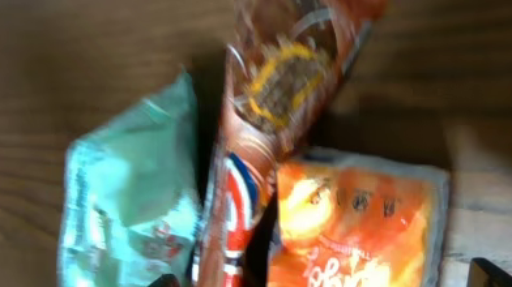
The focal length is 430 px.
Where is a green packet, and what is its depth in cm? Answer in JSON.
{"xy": [129, 217], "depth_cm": 13.6}
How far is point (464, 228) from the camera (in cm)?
13.5
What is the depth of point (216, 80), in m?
0.18
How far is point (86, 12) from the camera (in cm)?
21.7
